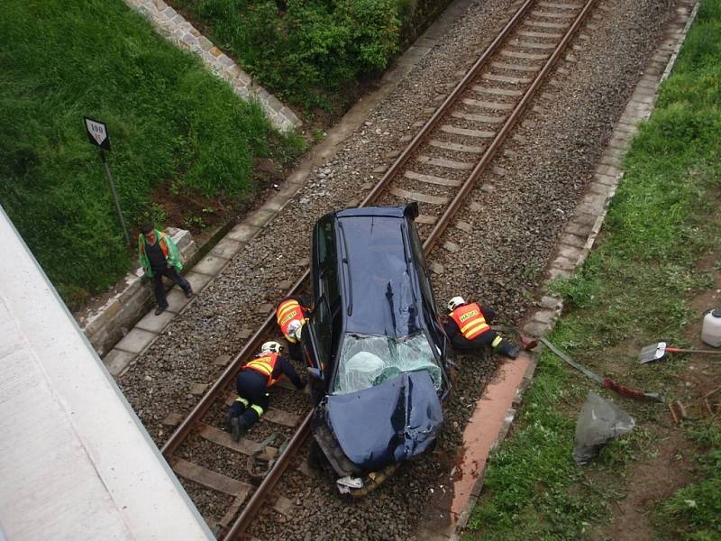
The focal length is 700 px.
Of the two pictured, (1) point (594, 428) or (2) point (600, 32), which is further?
(2) point (600, 32)

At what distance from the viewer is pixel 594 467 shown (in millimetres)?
7844

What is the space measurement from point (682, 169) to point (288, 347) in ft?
24.4

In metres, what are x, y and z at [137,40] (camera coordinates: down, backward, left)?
(-4.29, -13.05, 4.16)

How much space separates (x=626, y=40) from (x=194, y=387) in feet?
39.4

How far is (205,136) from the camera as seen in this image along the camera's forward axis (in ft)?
41.1

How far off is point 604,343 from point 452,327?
2076mm

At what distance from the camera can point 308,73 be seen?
1411 centimetres

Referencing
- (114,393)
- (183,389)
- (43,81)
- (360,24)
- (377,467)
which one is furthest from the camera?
(360,24)

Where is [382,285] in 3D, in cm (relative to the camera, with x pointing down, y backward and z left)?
(18, -862, -27)

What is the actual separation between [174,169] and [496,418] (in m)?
6.90

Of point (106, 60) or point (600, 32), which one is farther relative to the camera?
point (600, 32)

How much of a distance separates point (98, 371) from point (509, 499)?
14.7 ft

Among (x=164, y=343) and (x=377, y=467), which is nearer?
(x=377, y=467)

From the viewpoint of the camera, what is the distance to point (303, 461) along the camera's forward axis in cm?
835

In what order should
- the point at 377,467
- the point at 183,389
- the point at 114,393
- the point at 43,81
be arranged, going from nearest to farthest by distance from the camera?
the point at 114,393
the point at 377,467
the point at 183,389
the point at 43,81

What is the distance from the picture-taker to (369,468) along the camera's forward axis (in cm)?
760

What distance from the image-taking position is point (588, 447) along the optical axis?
791 cm

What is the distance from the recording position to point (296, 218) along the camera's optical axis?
1198 centimetres

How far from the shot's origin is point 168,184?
1197 centimetres

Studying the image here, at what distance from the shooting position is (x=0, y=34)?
1195cm

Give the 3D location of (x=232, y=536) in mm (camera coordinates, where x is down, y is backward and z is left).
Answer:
(2851, -7520, 1379)

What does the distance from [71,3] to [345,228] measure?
7694 mm
